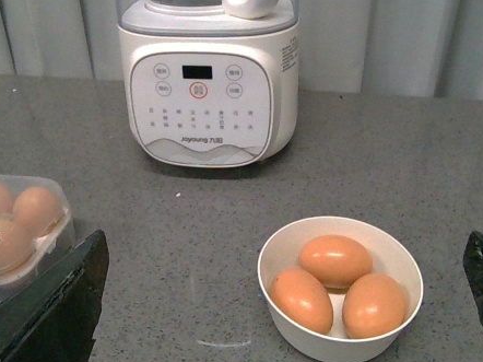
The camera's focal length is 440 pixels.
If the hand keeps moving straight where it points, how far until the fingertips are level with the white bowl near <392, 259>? 17.3 cm more.
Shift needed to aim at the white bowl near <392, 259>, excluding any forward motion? 10.9 cm to the right and 17.8 cm down in the gripper's frame.
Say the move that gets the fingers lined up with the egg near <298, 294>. Go 3.2 cm to the right and 17.7 cm down.
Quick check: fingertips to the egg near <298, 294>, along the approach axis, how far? 13.8 cm more.
